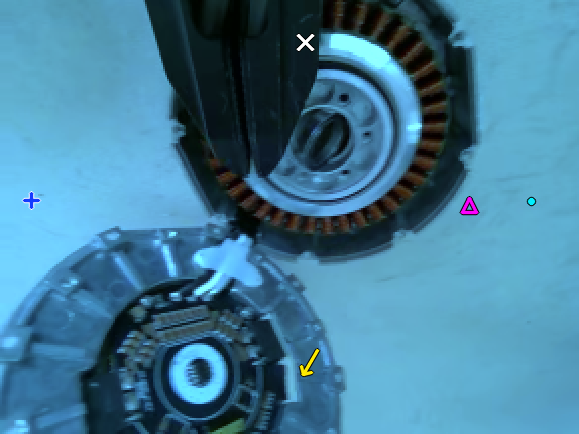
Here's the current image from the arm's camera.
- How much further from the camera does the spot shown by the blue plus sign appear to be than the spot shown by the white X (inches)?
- about 3.7 inches
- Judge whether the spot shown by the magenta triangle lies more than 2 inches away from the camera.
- yes
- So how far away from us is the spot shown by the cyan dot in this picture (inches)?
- about 5.6 inches
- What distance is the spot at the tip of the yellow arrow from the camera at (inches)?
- about 4.5 inches
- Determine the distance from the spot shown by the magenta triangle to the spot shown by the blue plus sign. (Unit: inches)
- about 7.3 inches
